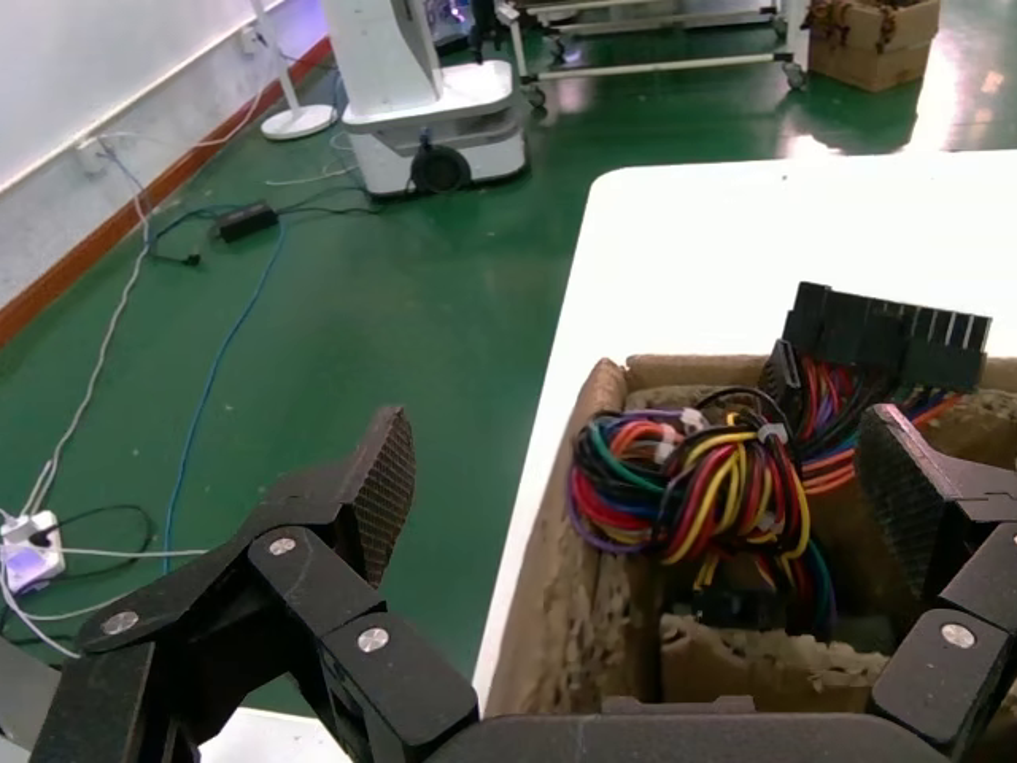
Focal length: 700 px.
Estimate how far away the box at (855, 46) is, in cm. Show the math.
Physical span: about 44.5 cm
Edge pixels: (811, 46), (930, 46)
Span in the image = 930 - 811 = 119 px
Depth = focal length * physical span / span in the image = 700 * 44.5 / 119 = 261.8 cm
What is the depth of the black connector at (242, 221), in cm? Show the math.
Physical span: about 20.8 cm
Edge pixels: (217, 231), (273, 211)
Span in the image = sqrt((273 - 217)^2 + (231 - 211)^2) = 59 px
Depth = focal length * physical span / span in the image = 700 * 20.8 / 59 = 246.8 cm
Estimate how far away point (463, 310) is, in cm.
200.2
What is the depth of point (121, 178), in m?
2.604
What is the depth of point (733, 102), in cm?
276.9
